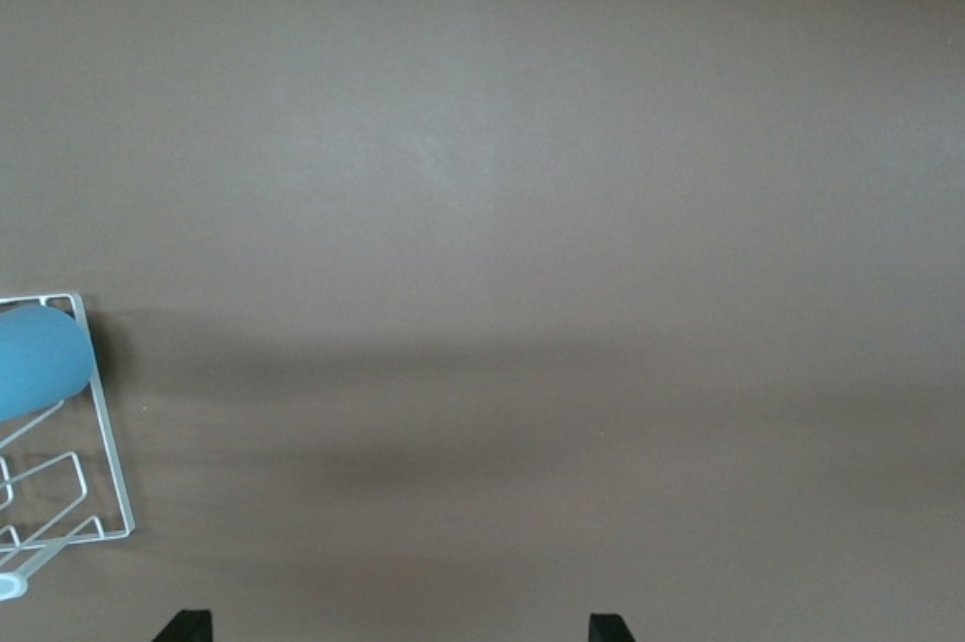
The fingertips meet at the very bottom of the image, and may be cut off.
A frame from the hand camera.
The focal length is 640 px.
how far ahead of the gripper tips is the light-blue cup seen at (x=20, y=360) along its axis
roughly 29.3 cm
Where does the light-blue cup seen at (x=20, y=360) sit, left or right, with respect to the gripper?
left
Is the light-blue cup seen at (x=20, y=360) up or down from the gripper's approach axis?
up
